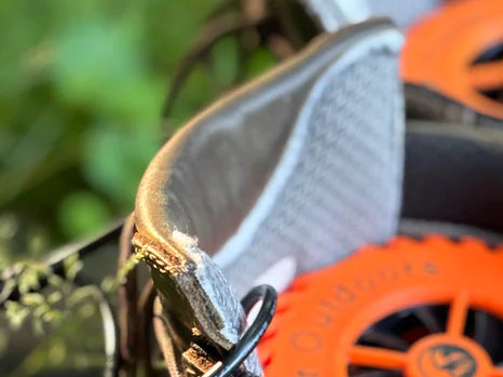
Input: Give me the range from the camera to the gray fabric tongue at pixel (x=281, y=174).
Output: 0.441 metres
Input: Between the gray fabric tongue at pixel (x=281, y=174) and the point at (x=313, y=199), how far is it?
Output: 0.019 metres
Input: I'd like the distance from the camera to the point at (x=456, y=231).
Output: 0.493 metres
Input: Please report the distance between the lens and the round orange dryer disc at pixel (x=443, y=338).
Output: 0.458 metres
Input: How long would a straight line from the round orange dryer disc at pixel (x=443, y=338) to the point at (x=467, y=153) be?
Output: 0.051 metres
